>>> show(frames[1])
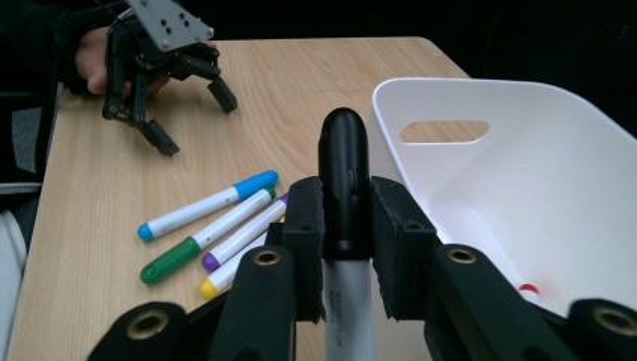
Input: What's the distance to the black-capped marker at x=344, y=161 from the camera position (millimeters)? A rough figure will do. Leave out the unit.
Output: 104
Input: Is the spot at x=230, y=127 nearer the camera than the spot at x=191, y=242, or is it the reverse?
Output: spot at x=191, y=242
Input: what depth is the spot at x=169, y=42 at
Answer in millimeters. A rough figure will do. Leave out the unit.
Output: 281
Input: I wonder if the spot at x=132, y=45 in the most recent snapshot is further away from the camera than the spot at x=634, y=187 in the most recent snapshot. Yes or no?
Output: yes
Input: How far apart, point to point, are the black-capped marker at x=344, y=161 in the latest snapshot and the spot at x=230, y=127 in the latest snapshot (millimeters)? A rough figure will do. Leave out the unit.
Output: 308
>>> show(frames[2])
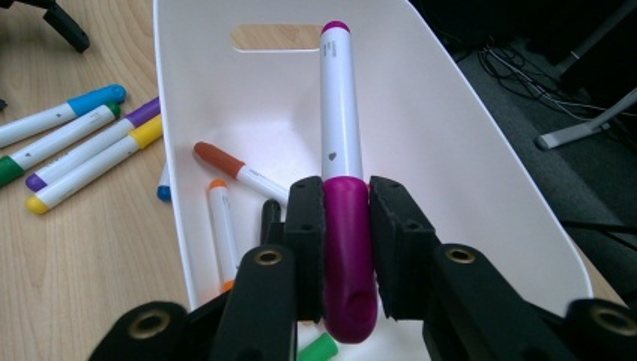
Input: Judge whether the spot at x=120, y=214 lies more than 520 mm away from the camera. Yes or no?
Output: no
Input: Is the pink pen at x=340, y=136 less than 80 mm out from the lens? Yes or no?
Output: no
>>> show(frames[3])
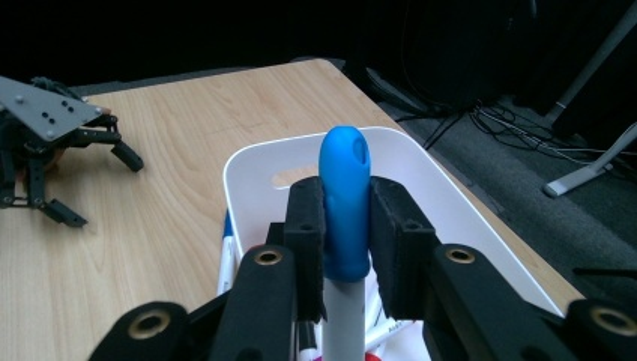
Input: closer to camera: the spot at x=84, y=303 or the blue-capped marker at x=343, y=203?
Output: blue-capped marker at x=343, y=203
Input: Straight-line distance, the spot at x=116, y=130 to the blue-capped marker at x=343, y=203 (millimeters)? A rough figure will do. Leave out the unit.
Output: 404
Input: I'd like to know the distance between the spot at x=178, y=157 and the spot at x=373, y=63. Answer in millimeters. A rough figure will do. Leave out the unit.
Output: 1464
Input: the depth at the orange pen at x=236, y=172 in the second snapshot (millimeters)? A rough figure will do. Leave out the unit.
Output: 289
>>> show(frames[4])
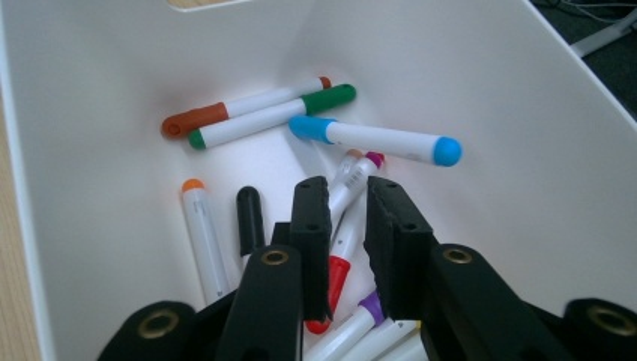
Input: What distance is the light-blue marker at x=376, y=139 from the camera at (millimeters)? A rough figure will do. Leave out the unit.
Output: 199
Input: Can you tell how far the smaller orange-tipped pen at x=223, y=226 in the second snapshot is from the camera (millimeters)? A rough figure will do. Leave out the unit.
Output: 272
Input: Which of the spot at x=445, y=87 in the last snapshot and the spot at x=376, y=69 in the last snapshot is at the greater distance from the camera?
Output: spot at x=376, y=69 in the last snapshot
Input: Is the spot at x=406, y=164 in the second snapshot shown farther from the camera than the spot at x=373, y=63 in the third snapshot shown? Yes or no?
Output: no
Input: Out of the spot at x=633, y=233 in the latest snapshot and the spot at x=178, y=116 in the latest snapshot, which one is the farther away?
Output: spot at x=178, y=116 in the latest snapshot
